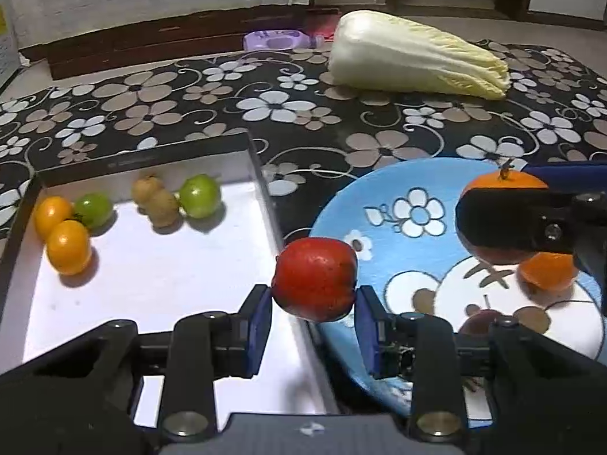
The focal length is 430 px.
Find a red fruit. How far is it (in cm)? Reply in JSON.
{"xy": [316, 269], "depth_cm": 14.7}
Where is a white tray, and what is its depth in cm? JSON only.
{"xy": [150, 277], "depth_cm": 25.8}
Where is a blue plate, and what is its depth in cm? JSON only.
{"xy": [395, 215], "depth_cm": 29.2}
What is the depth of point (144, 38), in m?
1.617
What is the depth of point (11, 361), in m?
0.189
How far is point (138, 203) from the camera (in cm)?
29.7
